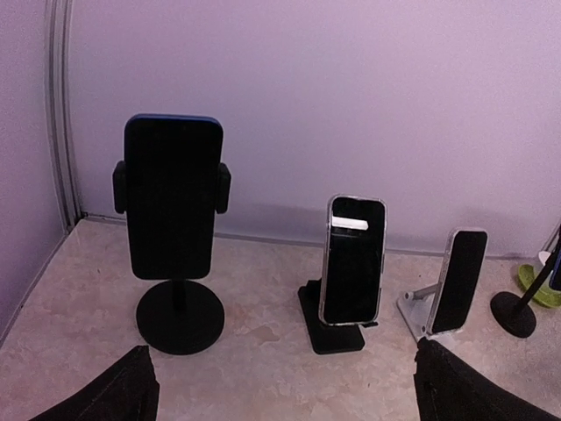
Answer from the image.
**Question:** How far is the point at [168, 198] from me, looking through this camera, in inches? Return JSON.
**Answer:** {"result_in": 8.8}

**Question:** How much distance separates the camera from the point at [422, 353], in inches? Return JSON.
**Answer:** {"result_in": 3.5}

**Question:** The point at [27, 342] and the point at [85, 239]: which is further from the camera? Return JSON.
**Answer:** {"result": "point at [85, 239]"}

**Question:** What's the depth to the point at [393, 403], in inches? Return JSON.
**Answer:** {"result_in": 12.0}

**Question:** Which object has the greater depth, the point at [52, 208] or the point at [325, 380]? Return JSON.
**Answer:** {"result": "point at [52, 208]"}

